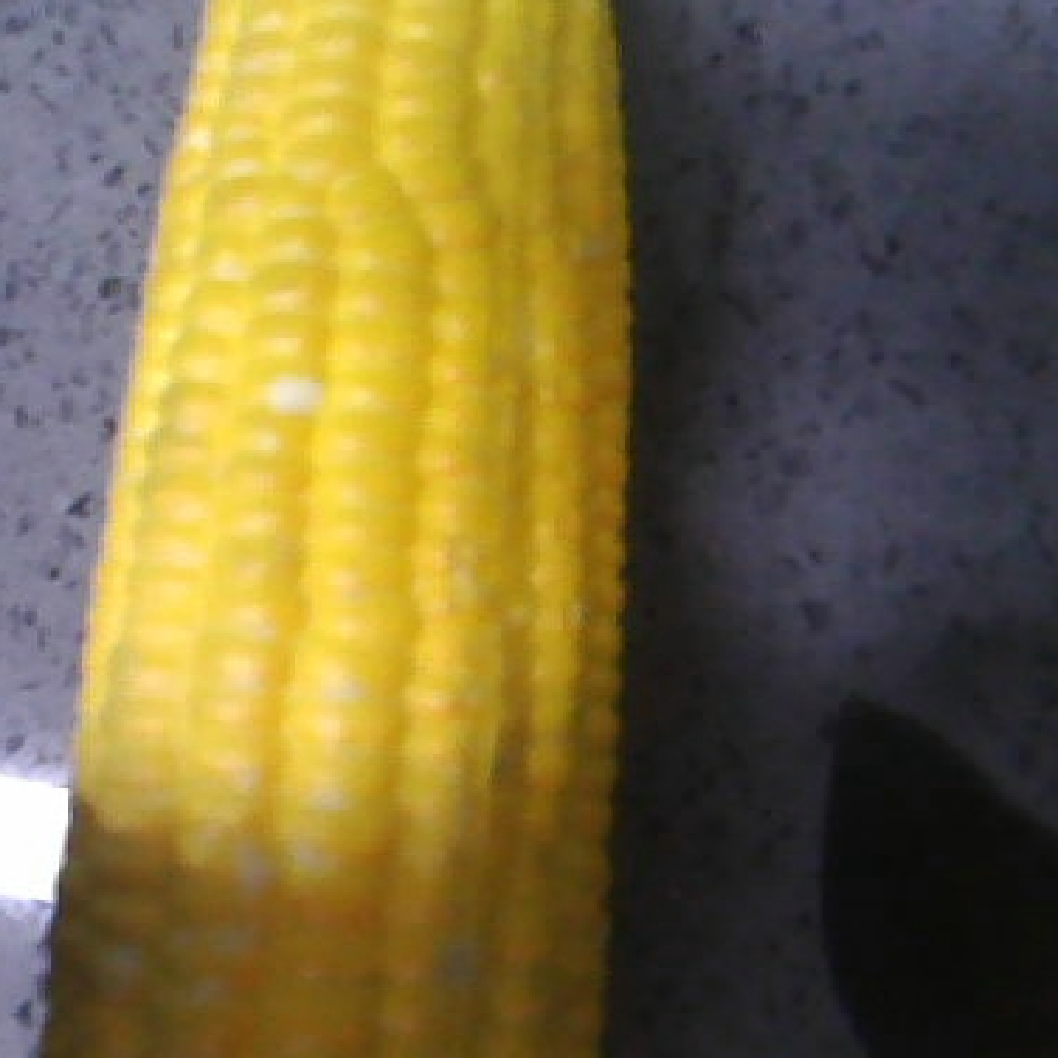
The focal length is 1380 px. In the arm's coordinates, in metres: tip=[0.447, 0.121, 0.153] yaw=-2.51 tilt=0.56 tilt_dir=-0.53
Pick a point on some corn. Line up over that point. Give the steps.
Corn: pixel (327, 938)
Where the gripper would land: (415, 865)
Error right in the image ≈ -0.004 m
Error up in the image ≈ -0.003 m
Image right, in the arm's axes = (cos(yaw), sin(yaw)) = (cos(-2.51), sin(-2.51)) = (-0.807, -0.590)
Image up, in the arm's axes = (-sin(yaw), cos(yaw)) = (0.590, -0.807)
Move = error right * image right + error up * image up = -0.004 * (-0.807, -0.590) + (-0.003) * (0.590, -0.807) = (0.001, 0.005) m
Goal = tip + move = (0.447, 0.121) + (0.001, 0.005) = (0.448, 0.126) m
Distance to move = sqrt(0.001^2 + 0.005^2) = 0.005 m
Already lined up (within 0.02 m)? 0.005 < 0.02, so yes
